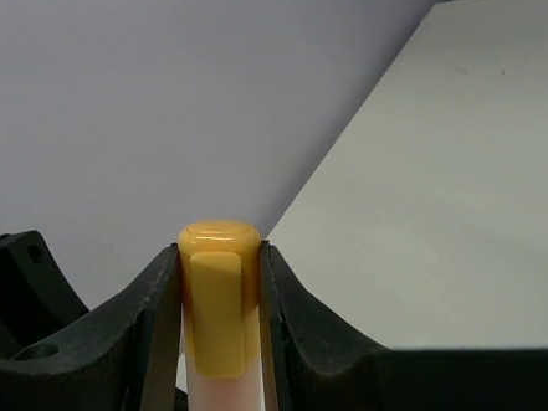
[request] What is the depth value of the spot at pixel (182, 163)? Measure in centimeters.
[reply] I'd say 59.2 centimeters.
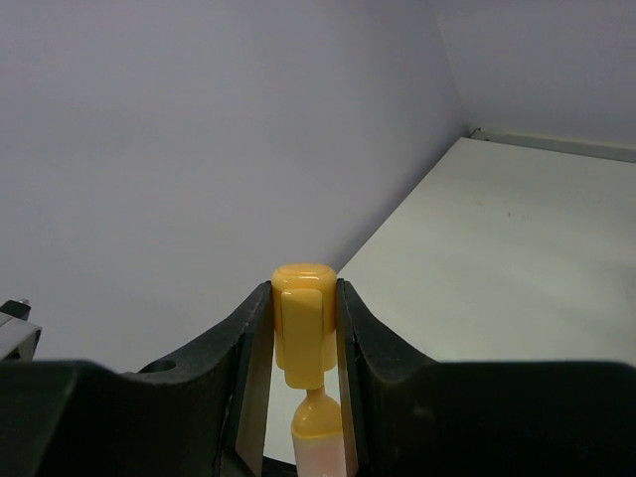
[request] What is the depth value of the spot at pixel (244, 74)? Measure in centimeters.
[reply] I'd say 49.1 centimeters.
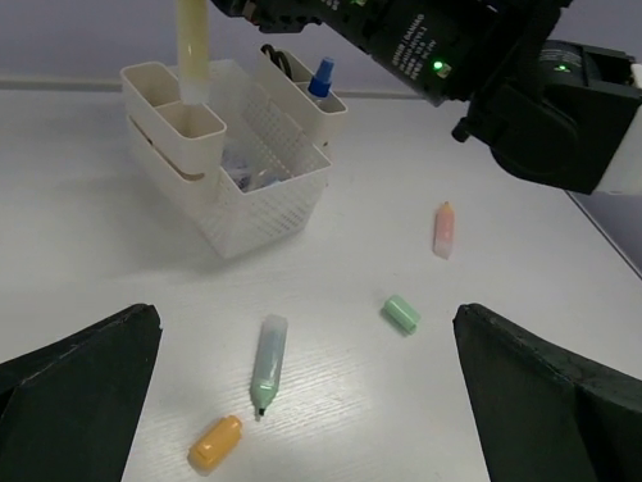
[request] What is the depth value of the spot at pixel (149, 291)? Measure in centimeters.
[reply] I'd say 47.9 centimeters.
